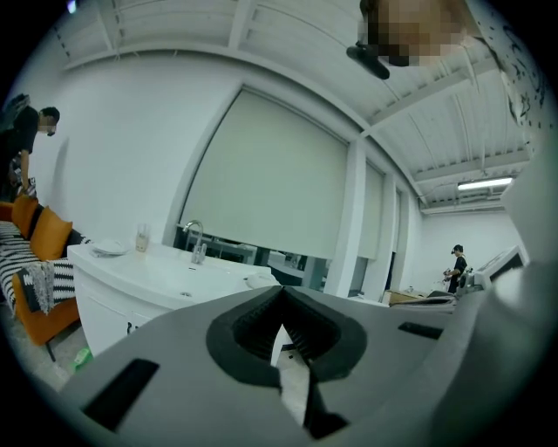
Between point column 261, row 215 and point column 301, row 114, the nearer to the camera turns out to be point column 261, row 215.
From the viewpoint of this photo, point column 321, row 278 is one hundred seventy-two centimetres away.
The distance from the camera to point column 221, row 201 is ninety-nine centimetres.
